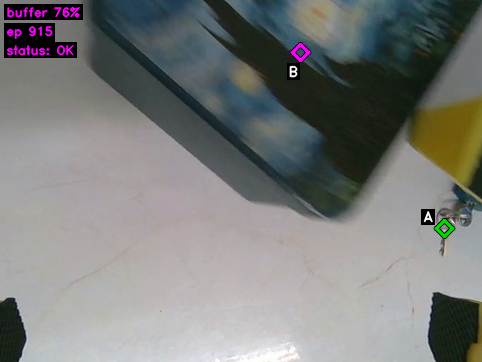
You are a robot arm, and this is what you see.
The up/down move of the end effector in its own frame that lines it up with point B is 41 millimeters up.
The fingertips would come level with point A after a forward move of 159 millimeters.
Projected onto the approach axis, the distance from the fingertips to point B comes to 91 millimeters.
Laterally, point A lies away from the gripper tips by 148 millimeters right.
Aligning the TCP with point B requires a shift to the right.
